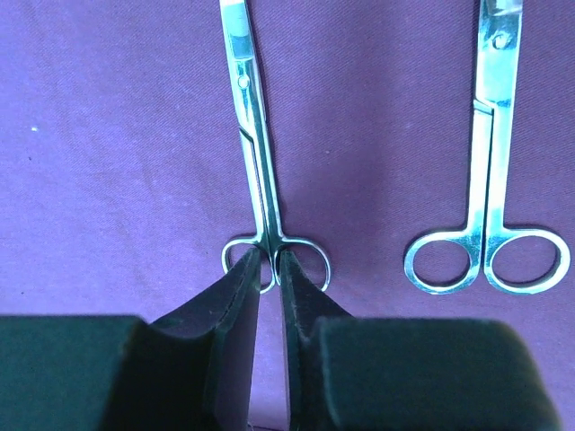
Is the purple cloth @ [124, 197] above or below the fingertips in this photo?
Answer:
The purple cloth @ [124, 197] appears above the fingertips in the photo.
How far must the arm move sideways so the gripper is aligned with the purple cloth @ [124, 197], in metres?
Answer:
Looks like 0.065 metres to the left.
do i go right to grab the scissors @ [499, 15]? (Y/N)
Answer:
Y
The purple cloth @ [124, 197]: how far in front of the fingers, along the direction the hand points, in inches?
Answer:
0.9 inches from the fingertips.
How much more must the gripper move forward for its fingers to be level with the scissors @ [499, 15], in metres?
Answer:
0.020 metres.
